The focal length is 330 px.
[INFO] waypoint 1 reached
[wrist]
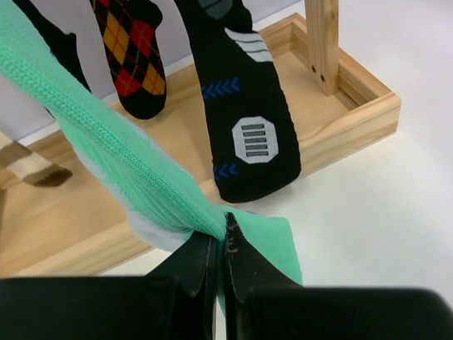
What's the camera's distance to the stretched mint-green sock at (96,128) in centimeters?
9.0 centimetres
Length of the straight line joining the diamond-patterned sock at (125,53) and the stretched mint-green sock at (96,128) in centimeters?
36.8 centimetres
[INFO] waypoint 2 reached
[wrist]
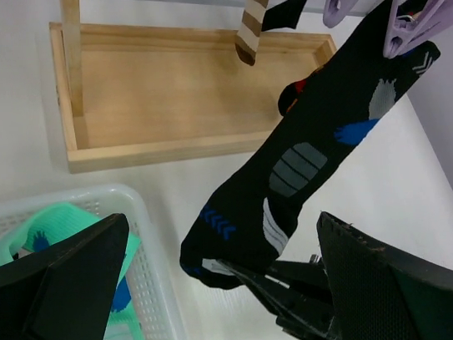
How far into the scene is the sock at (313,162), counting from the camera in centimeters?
29.9 centimetres
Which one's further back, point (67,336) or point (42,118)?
Point (42,118)
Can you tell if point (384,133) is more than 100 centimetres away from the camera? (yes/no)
No
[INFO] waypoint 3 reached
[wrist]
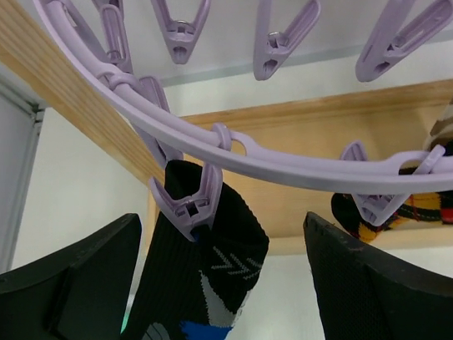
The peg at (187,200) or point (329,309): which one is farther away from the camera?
The peg at (187,200)
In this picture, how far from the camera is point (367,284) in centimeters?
8.3 centimetres
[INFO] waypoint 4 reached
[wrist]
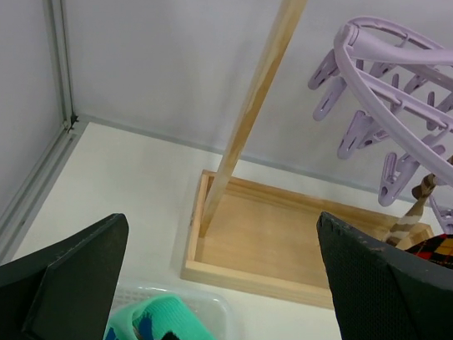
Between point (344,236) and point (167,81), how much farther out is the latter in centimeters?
62.1 centimetres
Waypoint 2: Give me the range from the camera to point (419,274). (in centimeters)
7.9 centimetres
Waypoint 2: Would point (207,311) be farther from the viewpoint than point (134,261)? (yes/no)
Yes
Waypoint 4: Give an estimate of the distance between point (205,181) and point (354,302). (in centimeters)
59.9 centimetres
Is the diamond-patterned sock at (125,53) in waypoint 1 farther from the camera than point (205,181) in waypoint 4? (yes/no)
No
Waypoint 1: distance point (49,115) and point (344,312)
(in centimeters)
70.5 centimetres
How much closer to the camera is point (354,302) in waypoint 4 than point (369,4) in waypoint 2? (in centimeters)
78.6 centimetres
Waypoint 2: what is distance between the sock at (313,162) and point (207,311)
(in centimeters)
30.0 centimetres
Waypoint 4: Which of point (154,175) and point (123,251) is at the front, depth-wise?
Point (123,251)
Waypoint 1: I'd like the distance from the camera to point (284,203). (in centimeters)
36.8 centimetres
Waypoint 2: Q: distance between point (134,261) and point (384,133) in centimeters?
63.0 centimetres
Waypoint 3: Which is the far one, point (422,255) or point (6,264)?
Point (6,264)
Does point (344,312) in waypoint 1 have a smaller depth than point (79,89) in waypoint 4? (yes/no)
Yes
